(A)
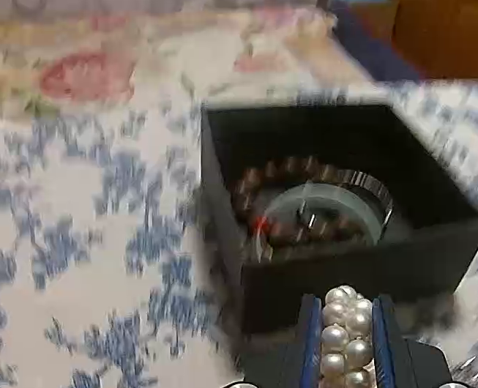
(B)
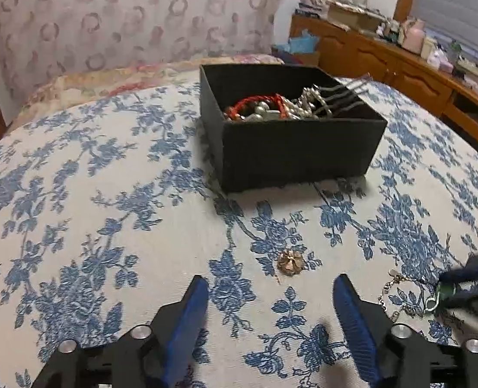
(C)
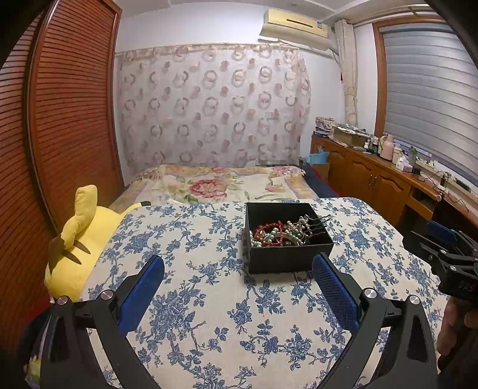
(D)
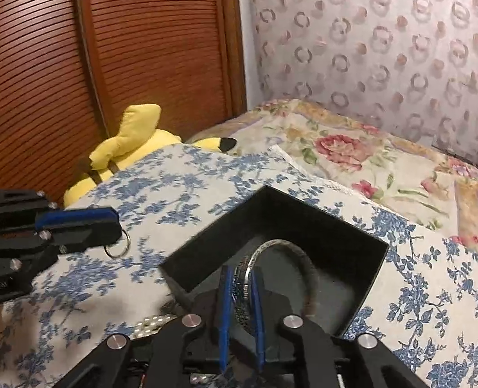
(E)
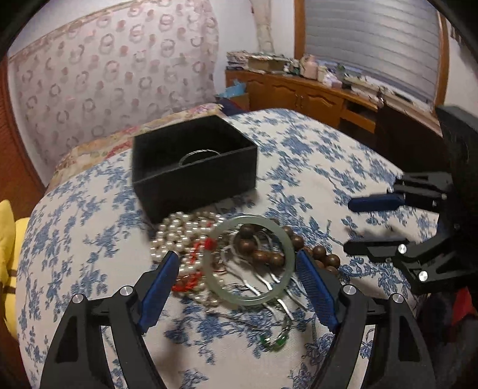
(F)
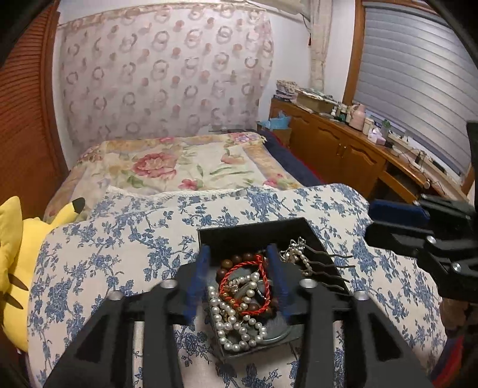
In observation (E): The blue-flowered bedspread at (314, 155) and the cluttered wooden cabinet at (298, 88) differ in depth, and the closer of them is the blue-flowered bedspread.
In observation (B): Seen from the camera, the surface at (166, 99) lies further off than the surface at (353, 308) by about 8.7 inches.
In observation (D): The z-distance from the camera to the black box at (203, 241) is 7.4 inches.
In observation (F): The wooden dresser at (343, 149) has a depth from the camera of 49.6 inches.
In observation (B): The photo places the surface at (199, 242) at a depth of 6.3 inches.
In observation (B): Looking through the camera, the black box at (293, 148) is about 6.9 inches away.
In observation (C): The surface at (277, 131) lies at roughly 82.1 inches from the camera.
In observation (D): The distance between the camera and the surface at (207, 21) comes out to 37.4 inches.
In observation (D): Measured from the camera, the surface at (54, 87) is 22.4 inches away.
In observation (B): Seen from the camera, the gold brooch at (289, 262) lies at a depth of 5.9 inches.
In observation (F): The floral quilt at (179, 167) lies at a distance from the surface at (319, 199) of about 30.4 inches.
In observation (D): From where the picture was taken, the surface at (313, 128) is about 45.4 inches away.
